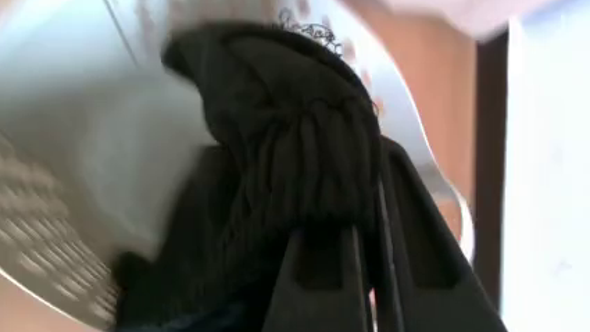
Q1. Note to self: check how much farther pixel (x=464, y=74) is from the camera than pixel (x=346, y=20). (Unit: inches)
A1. Relative to pixel (x=346, y=20), pixel (x=464, y=74) is further back by 16.7 inches.

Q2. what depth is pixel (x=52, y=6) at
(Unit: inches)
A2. Measured from the camera, pixel (x=52, y=6) is 16.7 inches away.

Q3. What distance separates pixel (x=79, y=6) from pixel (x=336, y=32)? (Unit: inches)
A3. Measured in 3D, the distance from pixel (x=79, y=6) to pixel (x=336, y=32) is 10.2 inches.

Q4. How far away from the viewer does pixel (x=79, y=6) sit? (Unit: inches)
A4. Seen from the camera, pixel (x=79, y=6) lies at a depth of 17.8 inches.

